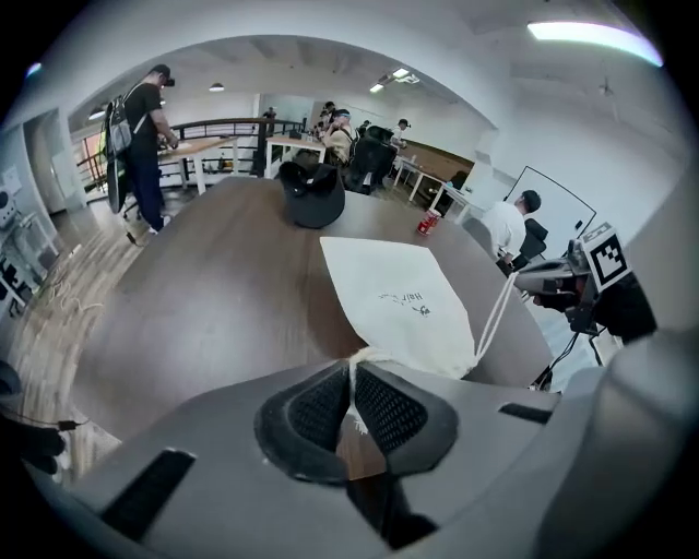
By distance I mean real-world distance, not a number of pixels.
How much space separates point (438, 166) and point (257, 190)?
4656mm

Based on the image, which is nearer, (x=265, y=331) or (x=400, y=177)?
(x=265, y=331)

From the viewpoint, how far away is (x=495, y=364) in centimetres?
25.6

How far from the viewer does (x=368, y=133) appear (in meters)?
1.39

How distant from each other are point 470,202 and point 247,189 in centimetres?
286.6

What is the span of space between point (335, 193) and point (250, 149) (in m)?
2.59

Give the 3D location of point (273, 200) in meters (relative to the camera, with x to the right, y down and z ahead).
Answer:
(-0.237, -0.239, 0.448)

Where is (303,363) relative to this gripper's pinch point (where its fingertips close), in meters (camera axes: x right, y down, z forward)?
(-0.069, 0.053, 0.080)

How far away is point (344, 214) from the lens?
0.49 m

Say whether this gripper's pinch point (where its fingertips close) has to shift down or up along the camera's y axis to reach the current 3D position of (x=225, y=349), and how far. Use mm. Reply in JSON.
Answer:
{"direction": "down", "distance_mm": 37}

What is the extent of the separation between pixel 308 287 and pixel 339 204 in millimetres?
229

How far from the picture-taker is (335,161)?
1.86 metres

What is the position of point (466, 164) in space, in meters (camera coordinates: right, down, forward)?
(2.461, -2.444, 2.677)

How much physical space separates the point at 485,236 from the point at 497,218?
41.8cm

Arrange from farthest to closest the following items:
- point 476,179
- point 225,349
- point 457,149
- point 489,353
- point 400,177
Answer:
1. point 400,177
2. point 457,149
3. point 476,179
4. point 489,353
5. point 225,349

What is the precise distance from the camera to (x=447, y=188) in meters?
2.44

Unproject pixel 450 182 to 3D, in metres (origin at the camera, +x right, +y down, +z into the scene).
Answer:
(1.806, -1.751, 2.503)

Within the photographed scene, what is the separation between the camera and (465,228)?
121.0cm

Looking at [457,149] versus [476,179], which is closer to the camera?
[476,179]

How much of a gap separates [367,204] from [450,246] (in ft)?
1.16

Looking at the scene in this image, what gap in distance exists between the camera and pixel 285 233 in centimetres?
35.3

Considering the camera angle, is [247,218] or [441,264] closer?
[247,218]

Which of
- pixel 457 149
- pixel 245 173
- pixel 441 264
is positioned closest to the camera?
pixel 441 264

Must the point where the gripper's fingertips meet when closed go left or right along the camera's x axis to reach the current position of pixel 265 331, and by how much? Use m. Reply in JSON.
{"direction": "left", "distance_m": 0.123}

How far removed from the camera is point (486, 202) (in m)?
2.29

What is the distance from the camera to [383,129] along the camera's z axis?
1.35 metres

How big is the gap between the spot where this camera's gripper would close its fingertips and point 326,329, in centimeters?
12.9
